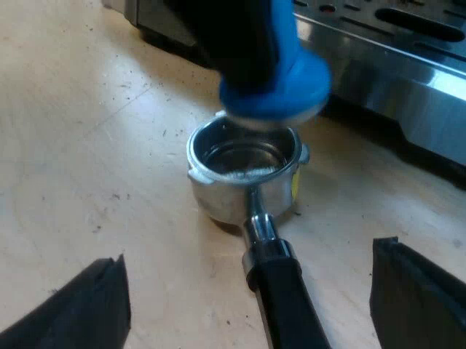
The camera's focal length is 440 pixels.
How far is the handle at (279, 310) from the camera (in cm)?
18.1
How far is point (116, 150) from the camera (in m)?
0.284
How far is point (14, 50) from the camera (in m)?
0.362
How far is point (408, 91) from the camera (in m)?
0.248
